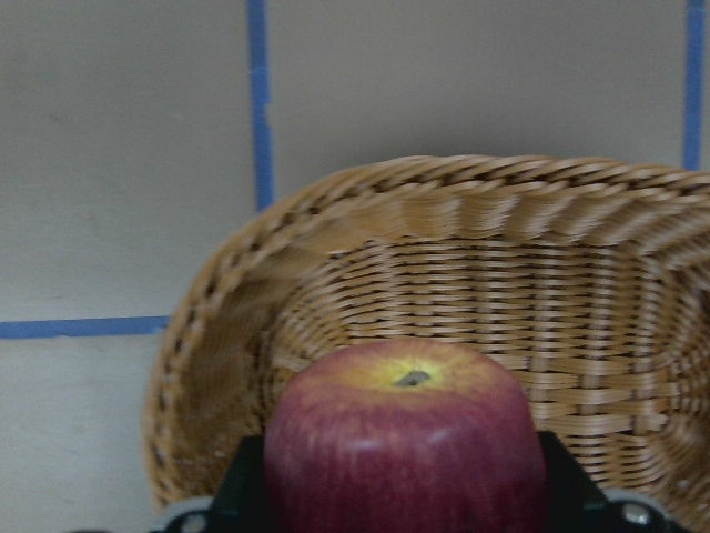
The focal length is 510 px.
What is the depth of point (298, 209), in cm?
21.3
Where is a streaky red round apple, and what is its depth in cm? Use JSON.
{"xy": [397, 435], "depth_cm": 11.9}
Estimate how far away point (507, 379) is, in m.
0.144
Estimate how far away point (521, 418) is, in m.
0.133
